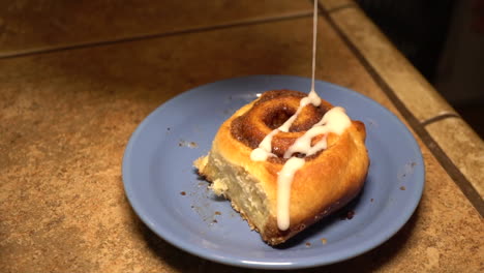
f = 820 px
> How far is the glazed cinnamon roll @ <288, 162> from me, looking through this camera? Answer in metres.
I'd say 0.490 metres.
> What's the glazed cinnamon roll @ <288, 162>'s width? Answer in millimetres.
100 millimetres or so.
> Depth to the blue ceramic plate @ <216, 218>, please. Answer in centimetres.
50.9 centimetres or so.
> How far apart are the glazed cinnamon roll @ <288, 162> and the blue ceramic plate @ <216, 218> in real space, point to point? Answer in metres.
Close to 0.059 metres.
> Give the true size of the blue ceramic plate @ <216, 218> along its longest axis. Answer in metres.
That's around 0.191 metres.
